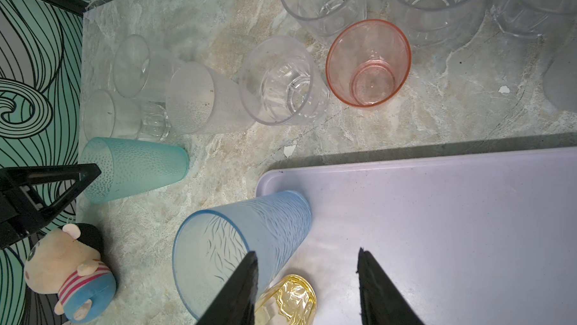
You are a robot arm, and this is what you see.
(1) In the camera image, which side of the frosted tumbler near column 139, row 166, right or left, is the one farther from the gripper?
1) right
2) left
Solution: 2) left
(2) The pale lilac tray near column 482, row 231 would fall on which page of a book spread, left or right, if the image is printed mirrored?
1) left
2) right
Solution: 1) left
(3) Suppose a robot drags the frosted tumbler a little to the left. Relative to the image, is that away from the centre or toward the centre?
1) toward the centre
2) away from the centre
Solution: 2) away from the centre
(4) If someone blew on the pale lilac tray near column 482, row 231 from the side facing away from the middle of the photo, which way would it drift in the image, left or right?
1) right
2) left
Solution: 2) left
